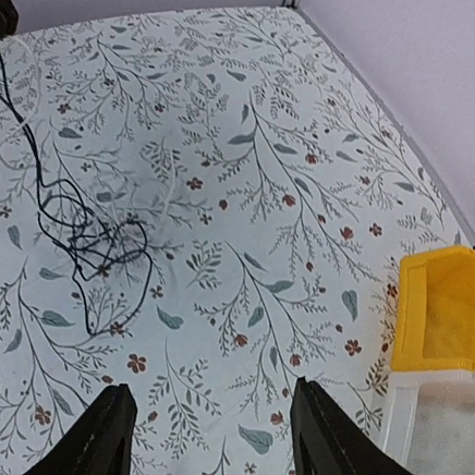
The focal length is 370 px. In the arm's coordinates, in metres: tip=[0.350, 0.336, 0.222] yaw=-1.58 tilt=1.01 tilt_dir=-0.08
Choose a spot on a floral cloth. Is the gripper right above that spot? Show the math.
Floral cloth: at (217, 125)
Where the gripper would land: (181, 416)
Gap right in the picture ~ 0.040 m
Gap up in the picture ~ 0.328 m
Picture right, in the arm's axes = (cos(yaw), sin(yaw)) = (cos(-1.58), sin(-1.58)) = (-0.009, -1.000)
Picture up, in the arm's axes = (-sin(yaw), cos(yaw)) = (1.000, -0.009)
Move = gap right * picture right + gap up * picture up = 0.040 * (-0.009, -1.000) + 0.328 * (1.000, -0.009) = (0.328, -0.043) m
New position = tip + move = (0.350, 0.336) + (0.328, -0.043) = (0.678, 0.293) m
Length of the move = sqrt(0.328**2 + (-0.043)**2) = 0.331 m
Lined up (within 0.02 m)? 0.331 >= 0.02, so no
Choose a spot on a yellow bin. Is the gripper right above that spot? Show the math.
Yellow bin: at (471, 311)
Where the gripper would land: (181, 416)
Gap right in the picture ~ 0.328 m
Gap up in the picture ~ 0.077 m
Picture right, in the arm's axes = (cos(yaw), sin(yaw)) = (cos(-1.58), sin(-1.58)) = (-0.009, -1.000)
Picture up, in the arm's axes = (-sin(yaw), cos(yaw)) = (1.000, -0.009)
Move = gap right * picture right + gap up * picture up = 0.328 * (-0.009, -1.000) + 0.077 * (1.000, -0.009) = (0.074, -0.329) m
New position = tip + move = (0.350, 0.336) + (0.074, -0.329) = (0.424, 0.007) m
Length of the move = sqrt(0.074**2 + (-0.329)**2) = 0.337 m
Lined up (within 0.02 m)? 0.337 >= 0.02, so no
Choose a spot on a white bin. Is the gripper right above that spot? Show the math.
White bin: at (463, 423)
Where the gripper would land: (181, 416)
Gap right in the picture ~ 0.284 m
Gap up in the picture ~ -0.045 m
Picture right, in the arm's axes = (cos(yaw), sin(yaw)) = (cos(-1.58), sin(-1.58)) = (-0.009, -1.000)
Picture up, in the arm's axes = (-sin(yaw), cos(yaw)) = (1.000, -0.009)
Move = gap right * picture right + gap up * picture up = 0.284 * (-0.009, -1.000) + (-0.045) * (1.000, -0.009) = (-0.048, -0.284) m
New position = tip + move = (0.350, 0.336) + (-0.048, -0.284) = (0.302, 0.052) m
Length of the move = sqrt((-0.048)**2 + (-0.284)**2) = 0.288 m
Lined up (within 0.02 m)? 0.288 >= 0.02, so no
